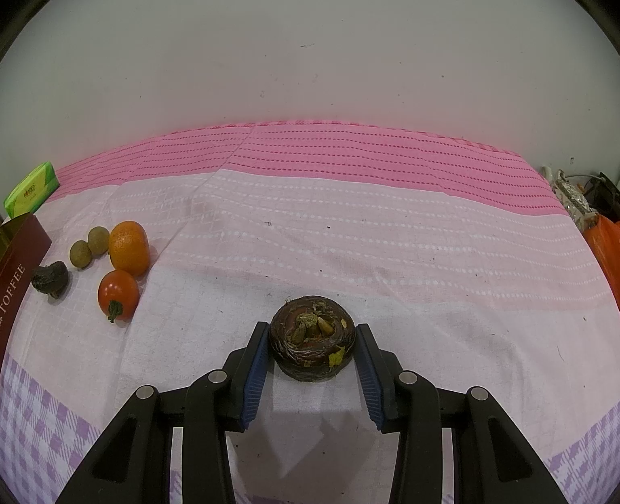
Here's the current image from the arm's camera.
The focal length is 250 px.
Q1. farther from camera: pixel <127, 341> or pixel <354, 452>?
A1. pixel <127, 341>

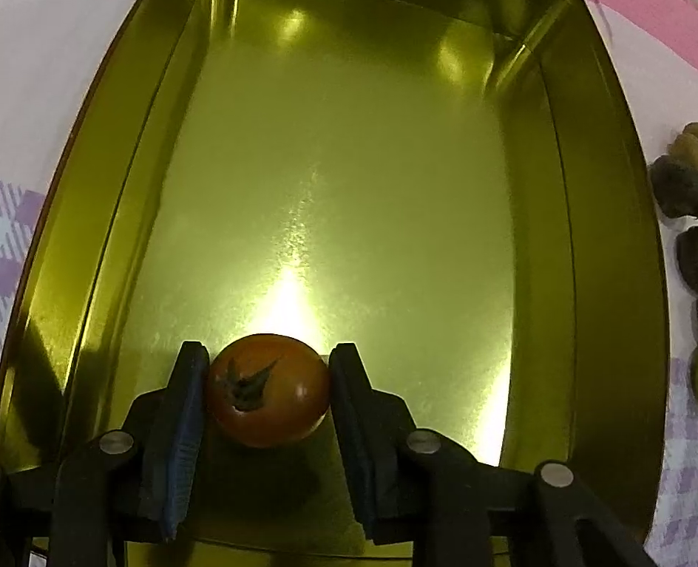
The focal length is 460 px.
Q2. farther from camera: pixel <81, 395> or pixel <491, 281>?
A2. pixel <491, 281>

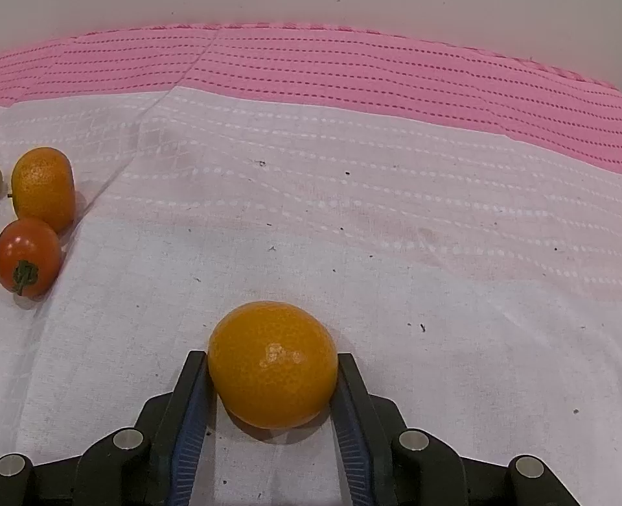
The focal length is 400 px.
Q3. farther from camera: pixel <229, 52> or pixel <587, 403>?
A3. pixel <229, 52>

